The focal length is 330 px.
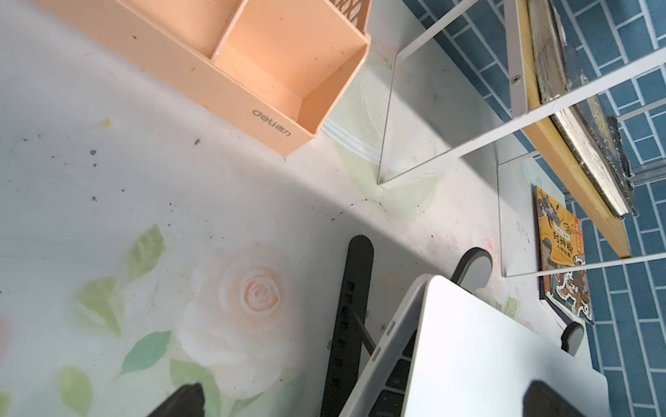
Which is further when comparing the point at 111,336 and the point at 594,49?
the point at 594,49

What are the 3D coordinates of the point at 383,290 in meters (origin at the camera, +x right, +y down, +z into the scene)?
(0.051, 0.074, 0.320)

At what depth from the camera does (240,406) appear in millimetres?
224

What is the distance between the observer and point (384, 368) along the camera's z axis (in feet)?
0.605

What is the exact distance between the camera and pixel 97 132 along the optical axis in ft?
0.675

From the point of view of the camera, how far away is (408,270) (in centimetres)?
34.8

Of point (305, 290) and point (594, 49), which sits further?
point (594, 49)

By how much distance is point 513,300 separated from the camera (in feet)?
1.589

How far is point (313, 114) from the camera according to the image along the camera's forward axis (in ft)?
0.866

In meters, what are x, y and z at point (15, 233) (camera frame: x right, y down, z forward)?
(-0.154, 0.011, 0.178)

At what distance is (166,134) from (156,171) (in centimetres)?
2.5

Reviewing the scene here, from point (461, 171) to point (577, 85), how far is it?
213 mm

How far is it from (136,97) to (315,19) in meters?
0.124

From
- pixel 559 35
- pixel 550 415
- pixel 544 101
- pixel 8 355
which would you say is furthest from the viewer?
pixel 559 35

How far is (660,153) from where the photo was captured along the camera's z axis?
653mm

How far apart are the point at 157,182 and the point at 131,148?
0.078 feet

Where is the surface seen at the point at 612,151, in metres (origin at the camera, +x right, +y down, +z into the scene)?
(0.304, -0.057, 0.328)

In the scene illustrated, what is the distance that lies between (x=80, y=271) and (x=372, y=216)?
0.224 meters

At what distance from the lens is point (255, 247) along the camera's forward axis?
250 millimetres

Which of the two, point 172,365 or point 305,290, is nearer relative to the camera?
point 172,365

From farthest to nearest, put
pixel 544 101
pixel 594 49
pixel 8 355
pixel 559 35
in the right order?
pixel 594 49 → pixel 559 35 → pixel 544 101 → pixel 8 355

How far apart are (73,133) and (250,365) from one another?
167 millimetres

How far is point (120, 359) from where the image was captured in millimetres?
193
